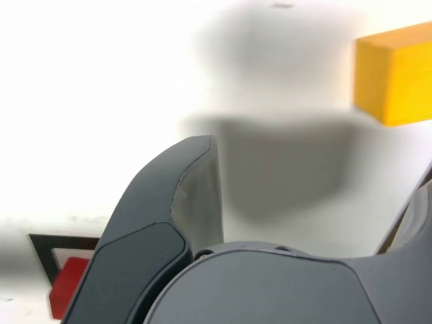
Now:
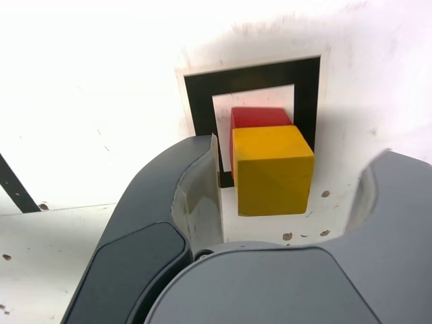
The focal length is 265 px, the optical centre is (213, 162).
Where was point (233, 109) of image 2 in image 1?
[70, 258]
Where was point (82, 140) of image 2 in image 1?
out of view
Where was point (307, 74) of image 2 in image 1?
hidden
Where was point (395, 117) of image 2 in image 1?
hidden
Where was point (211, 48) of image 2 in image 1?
[48, 222]
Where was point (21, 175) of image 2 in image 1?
out of view
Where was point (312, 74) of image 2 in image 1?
hidden
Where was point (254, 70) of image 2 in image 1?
[84, 239]
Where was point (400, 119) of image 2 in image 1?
hidden
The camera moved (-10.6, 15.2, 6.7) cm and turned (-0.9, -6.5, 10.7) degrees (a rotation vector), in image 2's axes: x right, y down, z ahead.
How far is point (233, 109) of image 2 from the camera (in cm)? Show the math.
Same point in image 1: (70, 258)
Lens distortion: small
With the camera's turn undone = (70, 258) rotated by (0.9, 6.5, -10.7) degrees = (126, 270)
Shift in y = 270 − 109 = 161 px
Pixels from centre = 270 − 162 = 108 px
Depth = (focal length × move down − pixels from centre × move ahead) / shift = (265 × 15.2 − 108 × 6.7) / 161 = (4028 − 723.6) / 161 = 3304.4 / 161 = 20.5 cm
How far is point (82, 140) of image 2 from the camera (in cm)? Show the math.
Same point in image 1: out of view, so can't triangulate
Depth ≈ 21.8 cm
